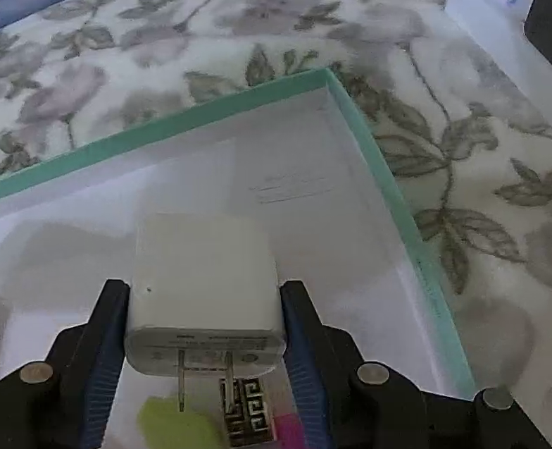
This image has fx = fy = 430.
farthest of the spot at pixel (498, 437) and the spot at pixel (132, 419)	the spot at pixel (132, 419)
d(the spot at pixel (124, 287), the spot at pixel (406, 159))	159 millimetres
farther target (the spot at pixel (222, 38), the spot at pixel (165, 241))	the spot at pixel (222, 38)
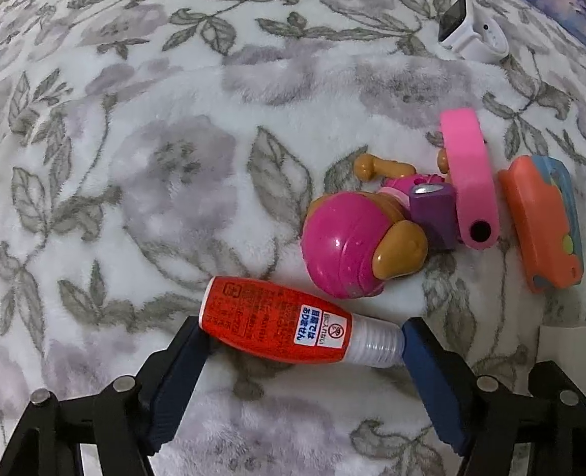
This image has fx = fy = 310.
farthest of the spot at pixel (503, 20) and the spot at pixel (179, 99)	the spot at pixel (503, 20)
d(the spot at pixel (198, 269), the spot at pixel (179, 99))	86 millimetres
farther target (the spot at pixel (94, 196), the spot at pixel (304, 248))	the spot at pixel (94, 196)
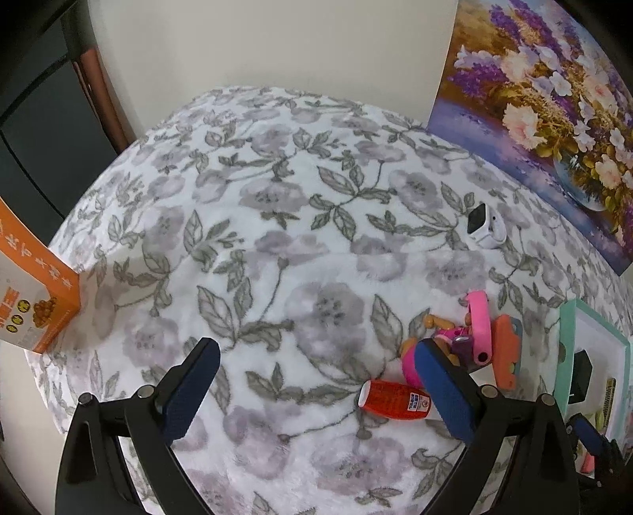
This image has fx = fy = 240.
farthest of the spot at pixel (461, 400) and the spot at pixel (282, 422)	the spot at pixel (282, 422)
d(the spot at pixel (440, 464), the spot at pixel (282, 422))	139 millimetres
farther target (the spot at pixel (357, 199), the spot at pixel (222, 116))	the spot at pixel (222, 116)
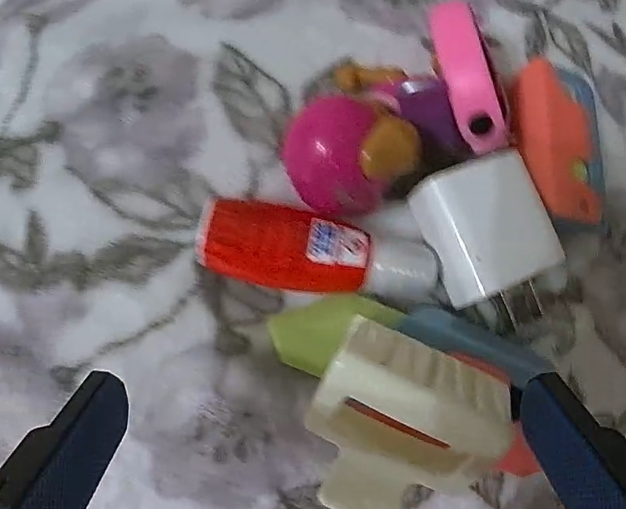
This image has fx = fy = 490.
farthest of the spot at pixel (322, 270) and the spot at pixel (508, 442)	the spot at pixel (322, 270)
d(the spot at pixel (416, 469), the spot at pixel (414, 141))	96 millimetres
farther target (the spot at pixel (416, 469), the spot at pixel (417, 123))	the spot at pixel (417, 123)
